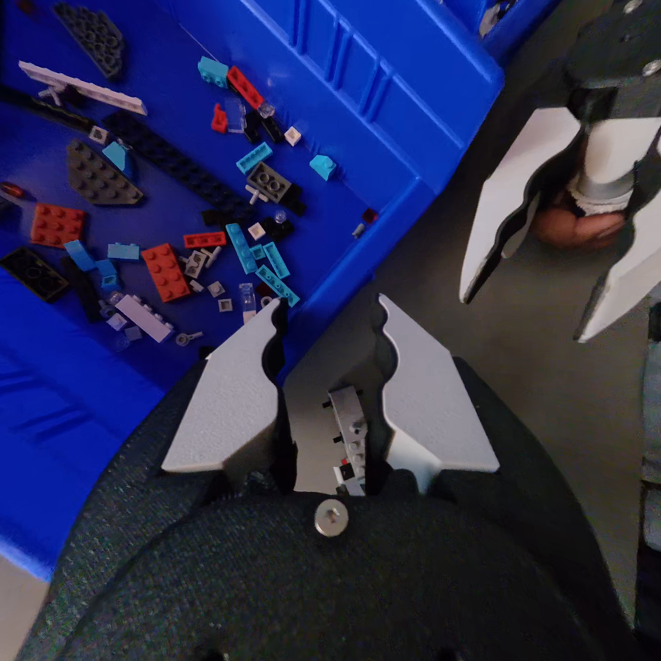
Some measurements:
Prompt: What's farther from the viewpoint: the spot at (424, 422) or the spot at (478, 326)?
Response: The spot at (478, 326)

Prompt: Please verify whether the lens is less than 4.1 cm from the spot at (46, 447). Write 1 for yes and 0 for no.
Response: 0

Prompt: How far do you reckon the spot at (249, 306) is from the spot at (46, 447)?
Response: ~10.9 cm

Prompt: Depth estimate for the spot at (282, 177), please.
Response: ~17.8 cm

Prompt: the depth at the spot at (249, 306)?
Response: ~17.7 cm

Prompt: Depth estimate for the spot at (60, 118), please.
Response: ~16.2 cm

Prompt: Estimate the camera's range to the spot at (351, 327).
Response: ~19.4 cm

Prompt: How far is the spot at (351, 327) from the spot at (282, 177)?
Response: ~10.8 cm

